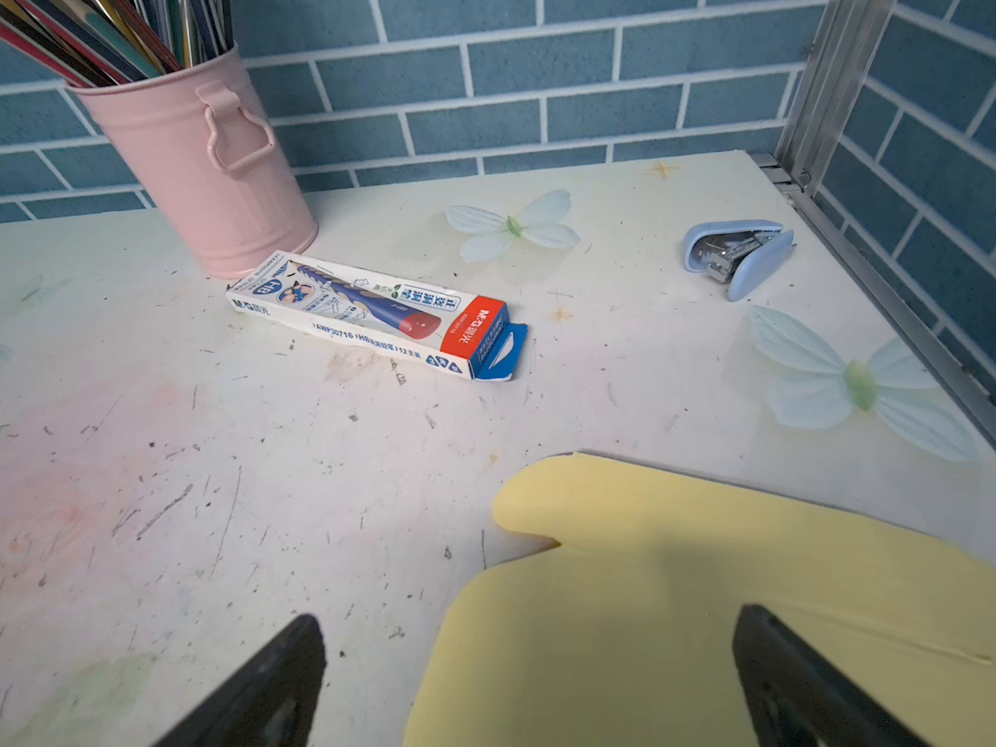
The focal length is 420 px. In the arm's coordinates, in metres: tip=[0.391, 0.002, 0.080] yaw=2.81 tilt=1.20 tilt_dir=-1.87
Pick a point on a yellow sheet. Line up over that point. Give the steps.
Yellow sheet: pixel (581, 649)
Going straight down, the gripper lands at: (535, 688)
Gap right in the picture ≈ 0.016 m
Gap up in the picture ≈ 0.011 m
Picture right, in the arm's axes = (cos(yaw), sin(yaw)) = (cos(2.81), sin(2.81)) = (-0.946, 0.326)
Picture up, in the arm's axes = (-sin(yaw), cos(yaw)) = (-0.326, -0.946)
Move = gap right * picture right + gap up * picture up = 0.016 * (-0.946, 0.326) + 0.011 * (-0.326, -0.946) = (-0.019, -0.005) m
New position = tip + move = (0.391, 0.002) + (-0.019, -0.005) = (0.372, -0.003) m
Distance to move = sqrt((-0.019)^2 + (-0.005)^2) = 0.01965 m
Lined up to begin with (within 0.02 m)? 0.01965 < 0.02, so yes
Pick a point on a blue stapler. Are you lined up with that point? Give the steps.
Blue stapler: pixel (734, 250)
Going straight down, the gripper lands at: (535, 688)
Gap right in the picture ≈ 0.127 m
Gap up in the picture ≈ 0.205 m
Picture right, in the arm's axes = (cos(yaw), sin(yaw)) = (cos(2.81), sin(2.81)) = (-0.946, 0.326)
Picture up, in the arm's axes = (-sin(yaw), cos(yaw)) = (-0.326, -0.946)
Move = gap right * picture right + gap up * picture up = 0.127 * (-0.946, 0.326) + 0.205 * (-0.326, -0.946) = (-0.187, -0.153) m
New position = tip + move = (0.391, 0.002) + (-0.187, -0.153) = (0.204, -0.151) m
Distance to move = sqrt((-0.187)^2 + (-0.153)^2) = 0.242 m
Lined up (within 0.02 m)? 0.242 >= 0.02, so no
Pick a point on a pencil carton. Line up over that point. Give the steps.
Pencil carton: pixel (415, 320)
Going straight down, the gripper lands at: (535, 688)
Gap right in the picture ≈ -0.065 m
Gap up in the picture ≈ 0.168 m
Picture right, in the arm's axes = (cos(yaw), sin(yaw)) = (cos(2.81), sin(2.81)) = (-0.946, 0.326)
Picture up, in the arm's axes = (-sin(yaw), cos(yaw)) = (-0.326, -0.946)
Move = gap right * picture right + gap up * picture up = -0.065 * (-0.946, 0.326) + 0.168 * (-0.326, -0.946) = (0.007, -0.180) m
New position = tip + move = (0.391, 0.002) + (0.007, -0.180) = (0.398, -0.178) m
Distance to move = sqrt(0.007^2 + (-0.180)^2) = 0.180 m
Lined up to begin with (within 0.02 m)? 0.180 >= 0.02, so no
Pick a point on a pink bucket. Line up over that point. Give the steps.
Pink bucket: pixel (183, 122)
Going straight down, the gripper lands at: (535, 688)
Gap right in the picture ≈ -0.194 m
Gap up in the picture ≈ 0.246 m
Picture right, in the arm's axes = (cos(yaw), sin(yaw)) = (cos(2.81), sin(2.81)) = (-0.946, 0.326)
Picture up, in the arm's axes = (-sin(yaw), cos(yaw)) = (-0.326, -0.946)
Move = gap right * picture right + gap up * picture up = -0.194 * (-0.946, 0.326) + 0.246 * (-0.326, -0.946) = (0.103, -0.296) m
New position = tip + move = (0.391, 0.002) + (0.103, -0.296) = (0.494, -0.294) m
Distance to move = sqrt(0.103^2 + (-0.296)^2) = 0.313 m
Lined up to begin with (within 0.02 m)? 0.313 >= 0.02, so no
